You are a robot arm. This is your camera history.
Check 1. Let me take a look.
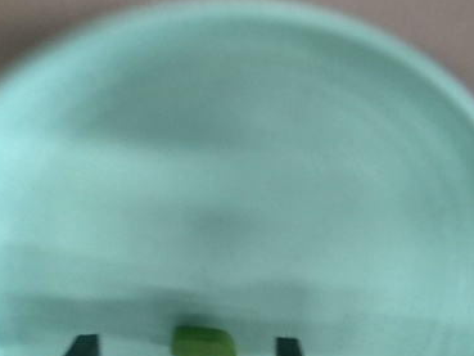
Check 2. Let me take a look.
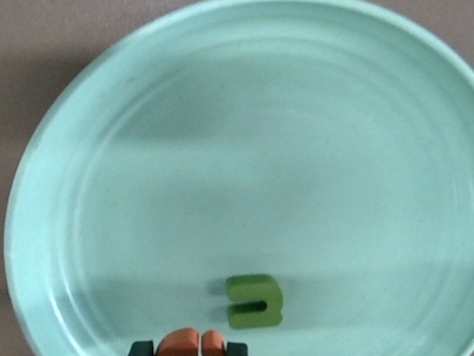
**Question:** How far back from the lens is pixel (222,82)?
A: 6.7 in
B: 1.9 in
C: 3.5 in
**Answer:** A

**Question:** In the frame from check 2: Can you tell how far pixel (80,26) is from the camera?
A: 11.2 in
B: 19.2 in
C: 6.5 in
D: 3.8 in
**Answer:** C

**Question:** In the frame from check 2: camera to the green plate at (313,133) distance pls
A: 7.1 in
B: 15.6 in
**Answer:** A

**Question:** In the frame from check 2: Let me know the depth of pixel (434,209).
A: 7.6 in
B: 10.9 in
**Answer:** A

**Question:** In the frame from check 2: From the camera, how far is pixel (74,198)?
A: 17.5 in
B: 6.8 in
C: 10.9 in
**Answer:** B

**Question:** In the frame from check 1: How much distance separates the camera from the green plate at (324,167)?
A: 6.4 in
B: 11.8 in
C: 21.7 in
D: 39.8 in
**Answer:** A

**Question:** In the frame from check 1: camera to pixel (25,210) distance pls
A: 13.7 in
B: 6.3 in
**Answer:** B

